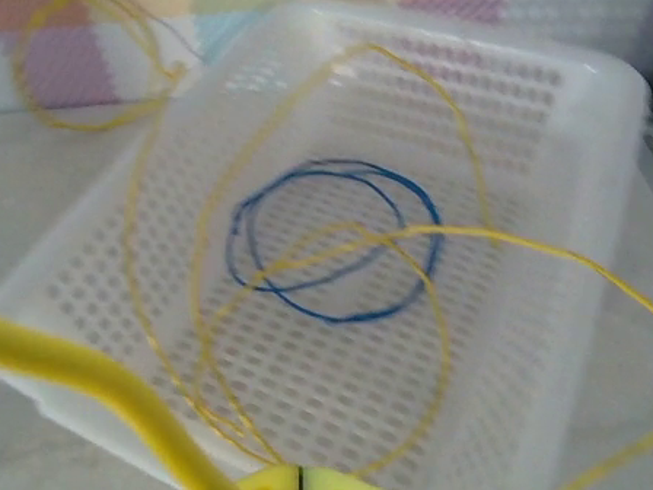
what is distance between the point at <325, 288> and the point at <233, 67>
Use cm. Number only.
16.4
what is distance between the point at <579, 75> and the point at <486, 143>
Use cm. Number only.
7.9
what is distance between the point at <407, 174> and the point at <233, 375>
Use cm. Number only.
21.3
Need the farther of the point at <325, 288> and the point at <407, 174> from the camera.
point at <407, 174>
Please tell me whether the point at <190, 400> or the point at <233, 67> is farther from the camera.
point at <233, 67>
Estimate how far from the lens the point at <486, 143> is. Use cm. Number only.
44.4
What distance separates the point at <579, 75> from the camera, in cm? Number only.
38.8
Would you say the point at <233, 375> sits under 56 cm away from the camera?
yes
